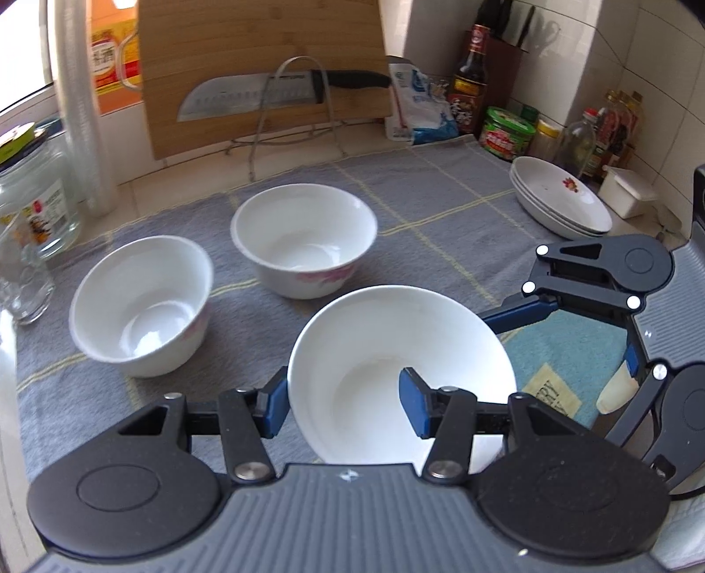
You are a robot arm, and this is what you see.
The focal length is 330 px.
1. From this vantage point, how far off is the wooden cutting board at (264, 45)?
310 millimetres
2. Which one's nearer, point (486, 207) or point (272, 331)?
point (272, 331)
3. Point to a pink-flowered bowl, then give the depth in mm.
(303, 238), 297 millimetres
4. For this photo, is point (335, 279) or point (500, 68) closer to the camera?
point (335, 279)
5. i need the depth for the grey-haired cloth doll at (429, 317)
The camera can't see the grey-haired cloth doll from here.
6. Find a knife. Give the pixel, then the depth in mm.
(247, 94), 324 millimetres
